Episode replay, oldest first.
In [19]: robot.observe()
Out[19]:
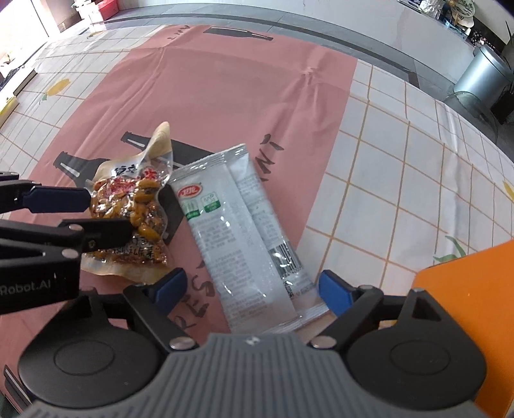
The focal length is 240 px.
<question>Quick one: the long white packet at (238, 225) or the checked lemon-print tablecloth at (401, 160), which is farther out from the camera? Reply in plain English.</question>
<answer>Probably the checked lemon-print tablecloth.</answer>
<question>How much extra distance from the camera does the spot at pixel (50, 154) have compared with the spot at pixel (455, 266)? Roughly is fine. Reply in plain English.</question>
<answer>It's 9 centimetres deeper.</answer>
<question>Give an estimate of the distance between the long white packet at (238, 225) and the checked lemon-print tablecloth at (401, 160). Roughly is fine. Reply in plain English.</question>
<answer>Straight line: 17 centimetres.</answer>
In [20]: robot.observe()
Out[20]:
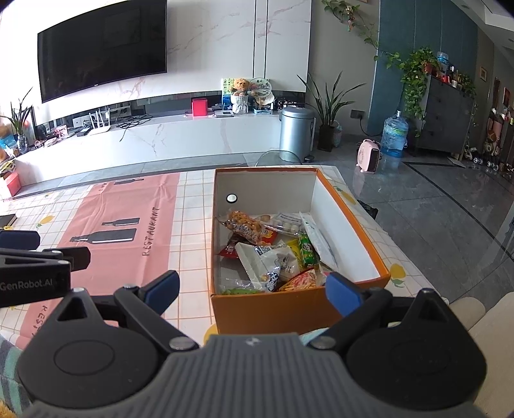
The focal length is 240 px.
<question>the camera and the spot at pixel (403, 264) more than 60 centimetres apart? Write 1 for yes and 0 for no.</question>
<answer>0</answer>
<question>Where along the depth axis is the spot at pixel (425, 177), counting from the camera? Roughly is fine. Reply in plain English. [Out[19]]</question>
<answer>The spot at pixel (425, 177) sits about 19 centimetres away.</answer>
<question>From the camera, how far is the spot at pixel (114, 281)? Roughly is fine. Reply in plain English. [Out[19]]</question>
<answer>Estimated at 16 centimetres.</answer>
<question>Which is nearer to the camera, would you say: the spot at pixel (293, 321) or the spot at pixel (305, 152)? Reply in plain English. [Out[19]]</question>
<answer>Closer: the spot at pixel (293, 321)</answer>
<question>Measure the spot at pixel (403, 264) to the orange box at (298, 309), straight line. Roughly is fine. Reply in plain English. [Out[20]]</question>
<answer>Best guess: 33 centimetres.</answer>
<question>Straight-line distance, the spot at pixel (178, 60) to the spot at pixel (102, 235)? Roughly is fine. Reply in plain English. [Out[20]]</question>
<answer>They're about 179 centimetres apart.</answer>
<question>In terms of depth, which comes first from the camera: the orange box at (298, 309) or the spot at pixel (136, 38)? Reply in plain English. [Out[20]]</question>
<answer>Going with the orange box at (298, 309).</answer>
